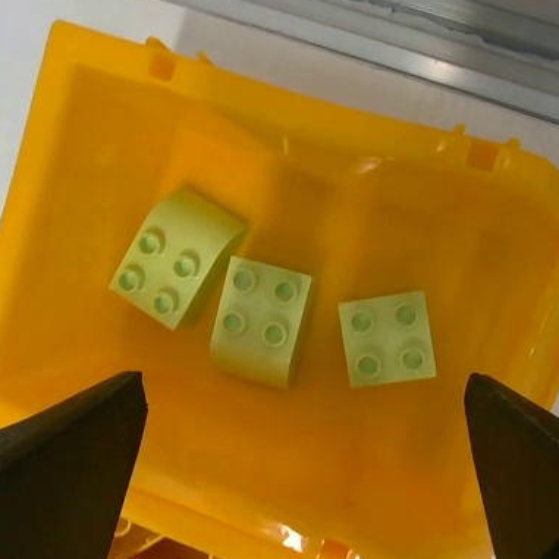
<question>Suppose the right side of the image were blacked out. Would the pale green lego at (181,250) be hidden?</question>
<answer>no</answer>
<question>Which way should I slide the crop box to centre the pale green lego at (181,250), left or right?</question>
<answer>left</answer>
